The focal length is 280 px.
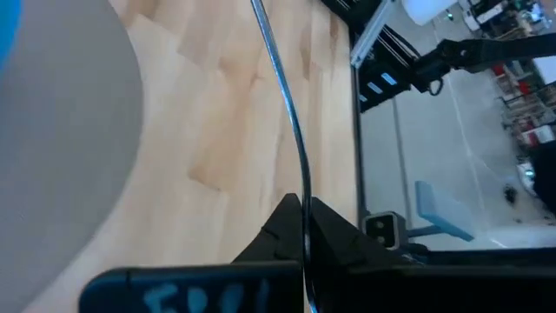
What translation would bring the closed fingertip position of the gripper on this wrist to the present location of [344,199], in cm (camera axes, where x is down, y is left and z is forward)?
(3.0, -6.6, 22.8)

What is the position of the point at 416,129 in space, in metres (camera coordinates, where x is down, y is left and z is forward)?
(-0.246, -1.122, 2.313)

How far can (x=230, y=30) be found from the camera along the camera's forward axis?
306mm

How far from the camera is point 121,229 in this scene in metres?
0.164

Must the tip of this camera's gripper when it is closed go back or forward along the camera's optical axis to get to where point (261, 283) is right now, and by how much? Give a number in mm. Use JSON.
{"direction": "back", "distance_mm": 74}

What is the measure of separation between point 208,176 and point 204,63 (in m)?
0.118

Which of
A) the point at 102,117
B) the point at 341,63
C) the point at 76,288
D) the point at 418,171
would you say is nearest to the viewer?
the point at 76,288

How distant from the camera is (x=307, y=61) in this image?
380mm

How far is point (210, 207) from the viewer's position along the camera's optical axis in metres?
0.207

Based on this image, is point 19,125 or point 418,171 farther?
point 418,171

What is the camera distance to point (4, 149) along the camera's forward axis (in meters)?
0.141

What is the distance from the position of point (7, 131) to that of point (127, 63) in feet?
0.294

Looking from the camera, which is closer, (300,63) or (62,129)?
(62,129)

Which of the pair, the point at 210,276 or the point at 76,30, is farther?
the point at 76,30

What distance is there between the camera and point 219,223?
0.206 meters

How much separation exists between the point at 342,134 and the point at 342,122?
20mm

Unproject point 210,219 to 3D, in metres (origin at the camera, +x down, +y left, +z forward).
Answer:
(0.044, 0.050, 0.203)

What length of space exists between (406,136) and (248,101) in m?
2.114

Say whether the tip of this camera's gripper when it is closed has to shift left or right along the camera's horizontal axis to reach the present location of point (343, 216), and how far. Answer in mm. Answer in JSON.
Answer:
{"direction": "right", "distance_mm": 63}

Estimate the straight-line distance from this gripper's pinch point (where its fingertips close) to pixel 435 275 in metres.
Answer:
0.075

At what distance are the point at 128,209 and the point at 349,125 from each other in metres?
0.307

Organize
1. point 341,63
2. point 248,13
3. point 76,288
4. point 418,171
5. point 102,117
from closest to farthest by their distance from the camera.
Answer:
point 76,288 < point 102,117 < point 248,13 < point 341,63 < point 418,171

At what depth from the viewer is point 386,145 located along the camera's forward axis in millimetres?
1952

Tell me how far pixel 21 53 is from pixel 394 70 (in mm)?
622

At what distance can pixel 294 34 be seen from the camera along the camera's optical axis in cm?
38.0

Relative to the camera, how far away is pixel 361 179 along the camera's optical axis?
1.237ft

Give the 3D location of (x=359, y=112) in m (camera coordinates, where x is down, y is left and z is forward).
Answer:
(-0.070, -0.119, 0.426)
